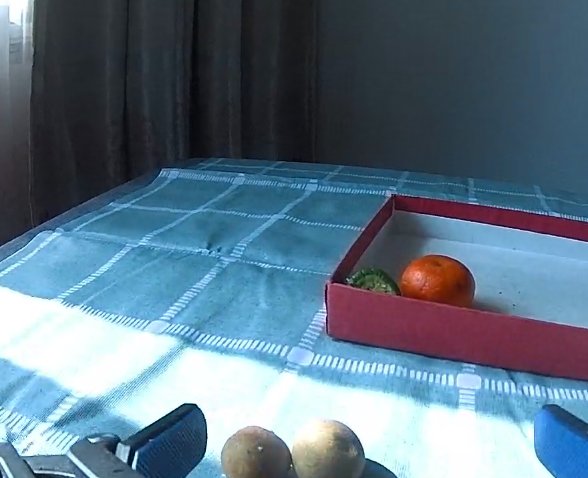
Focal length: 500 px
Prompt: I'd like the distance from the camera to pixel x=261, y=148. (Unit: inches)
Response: 49.3

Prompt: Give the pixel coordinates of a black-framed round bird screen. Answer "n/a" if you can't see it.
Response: n/a

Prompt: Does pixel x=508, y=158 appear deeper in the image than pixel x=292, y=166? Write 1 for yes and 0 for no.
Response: 1

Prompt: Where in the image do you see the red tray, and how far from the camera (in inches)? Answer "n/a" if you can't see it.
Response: x=518, y=341, 9.0 inches

